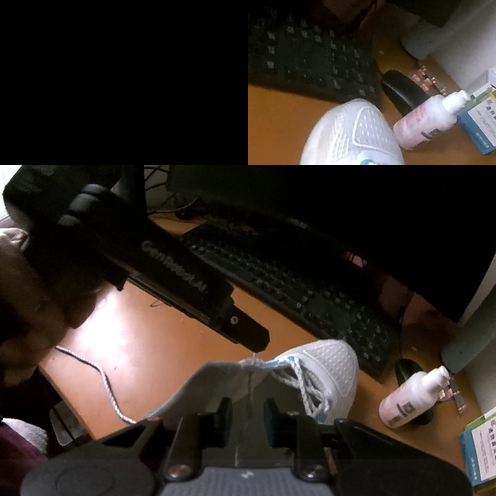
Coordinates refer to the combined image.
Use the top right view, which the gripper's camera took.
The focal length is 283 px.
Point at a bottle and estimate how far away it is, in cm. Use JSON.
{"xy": [422, 120], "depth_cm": 33.4}
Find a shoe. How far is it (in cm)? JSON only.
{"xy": [351, 140], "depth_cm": 23.1}
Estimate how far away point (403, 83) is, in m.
0.41
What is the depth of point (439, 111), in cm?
32.1
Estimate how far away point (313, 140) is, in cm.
24.8
